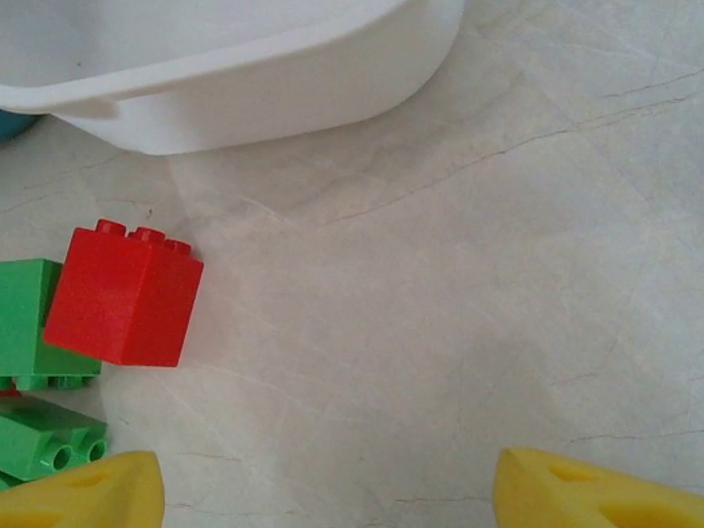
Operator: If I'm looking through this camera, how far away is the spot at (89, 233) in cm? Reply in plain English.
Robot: I'd say 16.2 cm.
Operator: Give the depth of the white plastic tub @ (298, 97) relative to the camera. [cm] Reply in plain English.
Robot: Roughly 14.7 cm.
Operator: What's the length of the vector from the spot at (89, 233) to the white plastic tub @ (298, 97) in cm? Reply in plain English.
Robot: Approximately 7.9 cm.
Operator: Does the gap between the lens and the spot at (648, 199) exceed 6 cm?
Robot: Yes
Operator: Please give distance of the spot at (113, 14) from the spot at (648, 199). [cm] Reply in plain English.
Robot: Somewhere around 20.7 cm.
